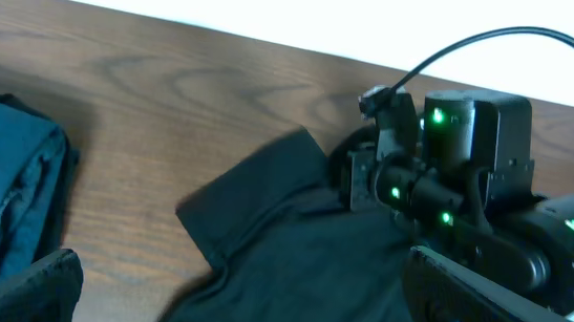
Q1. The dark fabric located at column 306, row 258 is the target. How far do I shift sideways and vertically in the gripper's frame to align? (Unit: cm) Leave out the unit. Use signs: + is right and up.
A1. 7.6, -23.3

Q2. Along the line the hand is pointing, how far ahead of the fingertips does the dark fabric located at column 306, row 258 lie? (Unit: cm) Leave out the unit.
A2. 23.9

